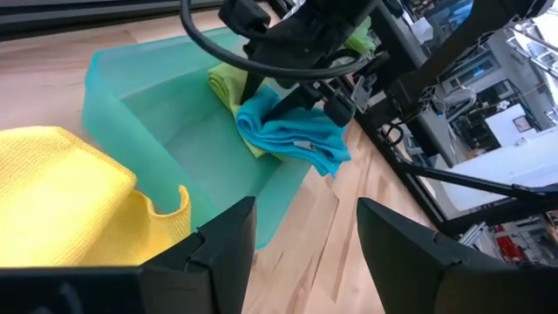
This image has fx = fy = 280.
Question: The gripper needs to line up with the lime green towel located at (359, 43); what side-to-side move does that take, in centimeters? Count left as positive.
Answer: -10.0

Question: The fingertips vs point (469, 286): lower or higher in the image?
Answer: Higher

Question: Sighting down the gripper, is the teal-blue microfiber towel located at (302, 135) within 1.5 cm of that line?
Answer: No

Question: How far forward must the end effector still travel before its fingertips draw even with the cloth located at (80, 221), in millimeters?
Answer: 50

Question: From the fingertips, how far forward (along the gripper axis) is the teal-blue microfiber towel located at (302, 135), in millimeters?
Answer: 220

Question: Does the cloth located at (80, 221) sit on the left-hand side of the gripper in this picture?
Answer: Yes

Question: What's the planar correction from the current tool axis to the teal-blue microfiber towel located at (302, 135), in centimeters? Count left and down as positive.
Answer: [-1.4, 3.0]

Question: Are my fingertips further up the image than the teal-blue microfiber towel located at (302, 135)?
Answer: No

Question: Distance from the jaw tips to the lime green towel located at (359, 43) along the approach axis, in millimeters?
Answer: 338

